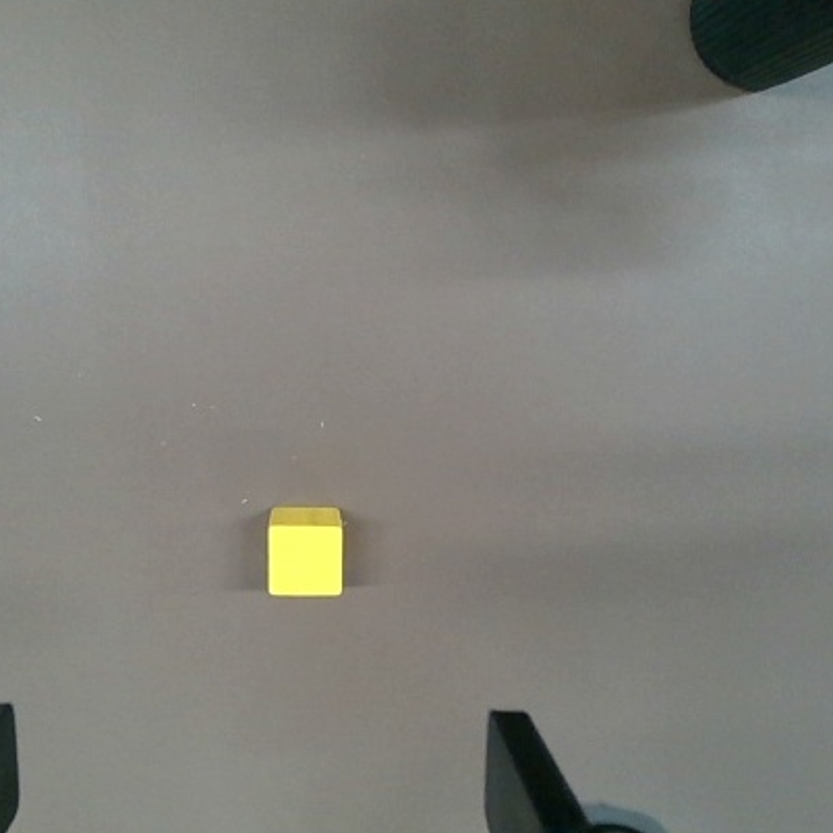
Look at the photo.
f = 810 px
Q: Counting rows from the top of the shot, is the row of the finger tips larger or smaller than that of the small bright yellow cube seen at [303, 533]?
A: larger
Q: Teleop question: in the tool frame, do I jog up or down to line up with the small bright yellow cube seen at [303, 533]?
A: down
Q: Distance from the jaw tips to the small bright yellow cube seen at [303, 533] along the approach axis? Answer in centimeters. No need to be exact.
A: 37
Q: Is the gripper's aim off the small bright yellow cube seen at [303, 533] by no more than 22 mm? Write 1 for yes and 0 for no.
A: 0
